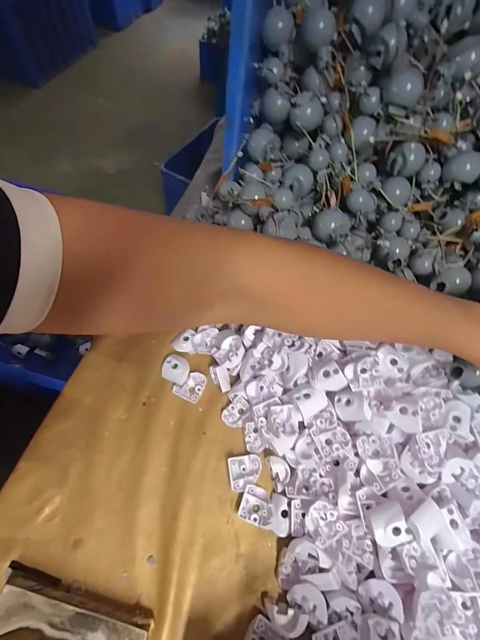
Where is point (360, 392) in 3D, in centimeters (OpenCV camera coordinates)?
(11.4, 6.9, 28.4)

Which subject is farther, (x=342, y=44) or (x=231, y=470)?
(x=342, y=44)

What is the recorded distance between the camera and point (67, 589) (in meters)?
0.25

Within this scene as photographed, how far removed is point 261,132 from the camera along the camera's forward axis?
1.181 ft

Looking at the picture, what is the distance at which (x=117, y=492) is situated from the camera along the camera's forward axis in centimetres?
28.7

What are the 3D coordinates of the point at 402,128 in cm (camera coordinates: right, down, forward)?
(18.4, -21.8, 34.0)

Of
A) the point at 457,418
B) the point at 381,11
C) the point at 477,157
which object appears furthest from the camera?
the point at 477,157

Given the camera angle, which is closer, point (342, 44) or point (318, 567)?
point (318, 567)

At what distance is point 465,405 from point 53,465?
39.8 cm

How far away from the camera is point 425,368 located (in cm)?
29.8

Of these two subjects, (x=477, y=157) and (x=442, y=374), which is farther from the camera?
(x=477, y=157)

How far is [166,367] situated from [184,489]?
125mm

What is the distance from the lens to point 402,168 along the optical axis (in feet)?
1.15

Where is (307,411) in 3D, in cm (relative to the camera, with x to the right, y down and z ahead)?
(6.6, 9.0, 29.3)

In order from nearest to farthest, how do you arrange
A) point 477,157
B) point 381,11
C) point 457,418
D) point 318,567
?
point 318,567
point 457,418
point 381,11
point 477,157

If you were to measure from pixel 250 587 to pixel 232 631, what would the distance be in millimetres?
32

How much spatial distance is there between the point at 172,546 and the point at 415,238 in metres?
0.42

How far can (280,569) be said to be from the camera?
0.26 m

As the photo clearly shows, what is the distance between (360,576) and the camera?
251 millimetres

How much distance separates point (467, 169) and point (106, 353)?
465 mm

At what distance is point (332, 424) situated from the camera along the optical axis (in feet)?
0.95

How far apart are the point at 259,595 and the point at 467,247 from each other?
42.0cm

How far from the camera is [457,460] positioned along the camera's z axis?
10.48 inches
